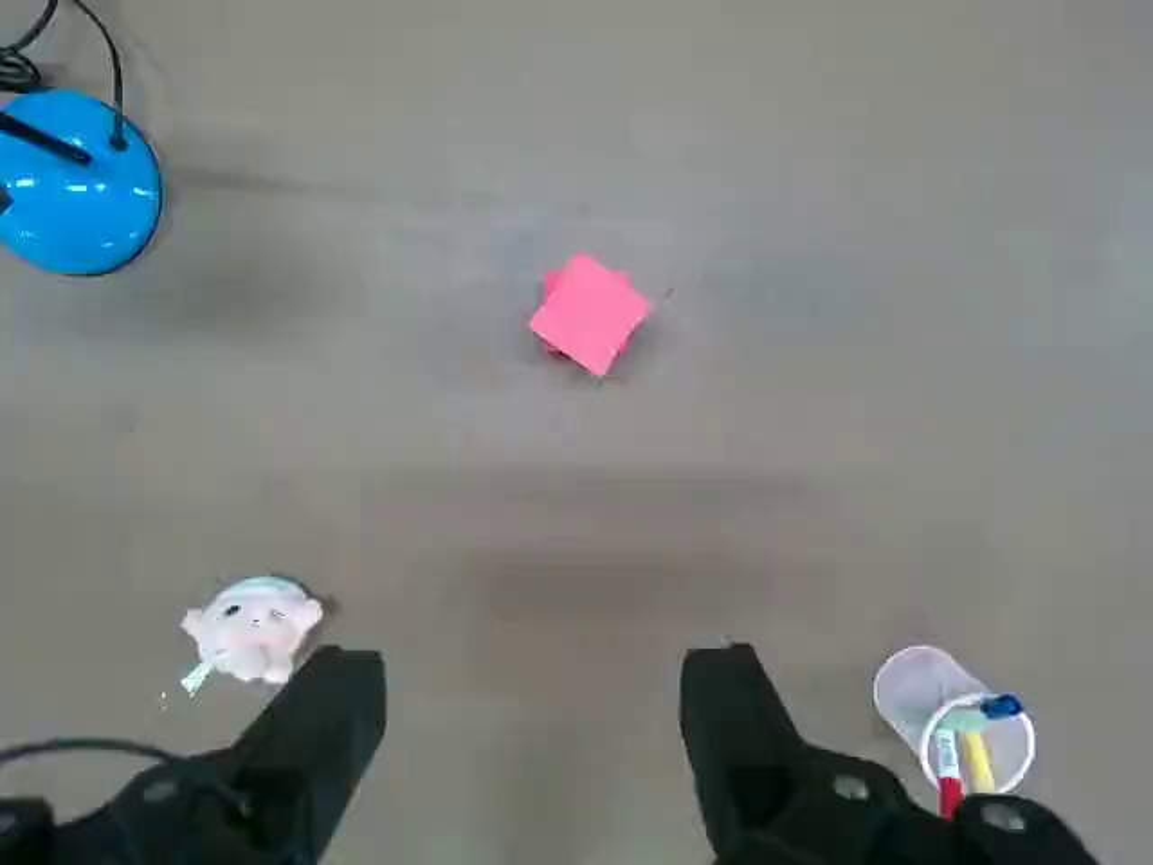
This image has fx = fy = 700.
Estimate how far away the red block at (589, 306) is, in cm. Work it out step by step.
Actual size ~ 6.6 cm
Opposite edges: (556, 353), (615, 271)
Size in pixels = sqrt((615 - 556)**2 + (353 - 271)**2) = 101 px
Distance = focal length * actual size / size in pixels = 700 * 6.6 / 101 = 45.7 cm
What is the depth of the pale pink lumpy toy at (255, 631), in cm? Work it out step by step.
Actual size ~ 9.9 cm
Opposite edges: (191, 639), (317, 624)
Size in pixels = sqrt((317 - 191)**2 + (639 - 624)**2) = 127 px
Distance = focal length * actual size / size in pixels = 700 * 9.9 / 127 = 54.6 cm
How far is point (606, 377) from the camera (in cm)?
58.7
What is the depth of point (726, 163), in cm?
56.5
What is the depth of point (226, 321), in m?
0.574
